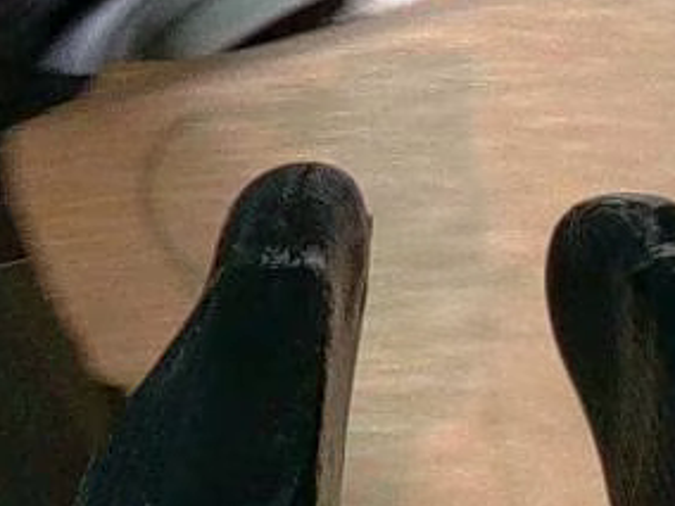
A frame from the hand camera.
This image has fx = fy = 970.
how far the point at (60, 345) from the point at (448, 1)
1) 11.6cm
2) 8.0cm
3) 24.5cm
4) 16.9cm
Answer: 3)
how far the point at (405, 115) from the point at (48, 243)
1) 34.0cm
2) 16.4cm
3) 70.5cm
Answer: 2)
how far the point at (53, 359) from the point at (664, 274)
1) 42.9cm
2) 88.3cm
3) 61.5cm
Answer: 1)
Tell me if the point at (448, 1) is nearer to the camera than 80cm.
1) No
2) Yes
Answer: 2)
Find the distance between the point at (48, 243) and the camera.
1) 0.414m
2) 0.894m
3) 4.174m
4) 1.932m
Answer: 1)
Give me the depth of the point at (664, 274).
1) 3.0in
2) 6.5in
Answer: 1)
